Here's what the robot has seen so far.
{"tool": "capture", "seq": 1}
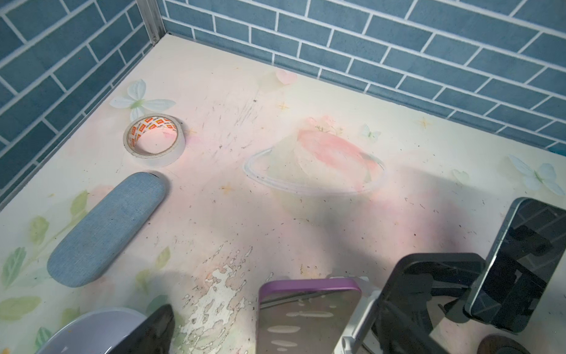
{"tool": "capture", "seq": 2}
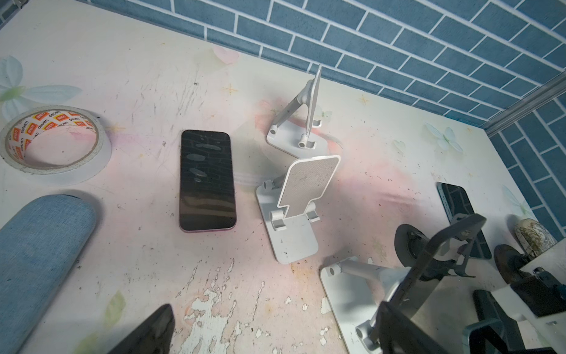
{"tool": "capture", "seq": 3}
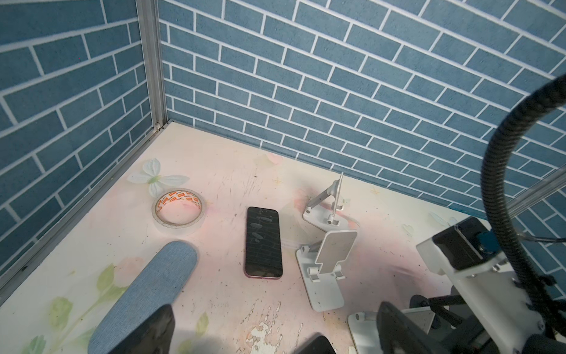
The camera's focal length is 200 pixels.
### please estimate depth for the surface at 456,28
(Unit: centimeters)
48.3 cm

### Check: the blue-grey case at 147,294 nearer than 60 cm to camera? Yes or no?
yes

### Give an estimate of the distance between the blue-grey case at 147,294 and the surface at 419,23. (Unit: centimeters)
69.3 cm

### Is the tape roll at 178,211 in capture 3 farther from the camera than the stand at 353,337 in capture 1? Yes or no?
yes

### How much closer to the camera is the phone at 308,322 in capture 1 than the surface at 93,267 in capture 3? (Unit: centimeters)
14.2 cm

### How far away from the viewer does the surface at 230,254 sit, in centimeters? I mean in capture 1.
29.5 cm

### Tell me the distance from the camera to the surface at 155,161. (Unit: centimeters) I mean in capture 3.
47.4 cm

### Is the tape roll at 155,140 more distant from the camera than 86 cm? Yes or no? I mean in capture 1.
no

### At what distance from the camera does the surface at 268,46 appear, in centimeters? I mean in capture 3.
51.8 cm

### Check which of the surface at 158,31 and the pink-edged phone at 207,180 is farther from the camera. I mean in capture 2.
the surface at 158,31

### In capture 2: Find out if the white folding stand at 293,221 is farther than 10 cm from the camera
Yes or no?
yes

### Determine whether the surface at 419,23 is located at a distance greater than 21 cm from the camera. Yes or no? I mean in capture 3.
yes

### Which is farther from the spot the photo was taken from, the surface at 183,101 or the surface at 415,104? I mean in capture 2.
the surface at 415,104

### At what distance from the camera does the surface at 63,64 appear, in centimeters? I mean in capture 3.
32.0 cm

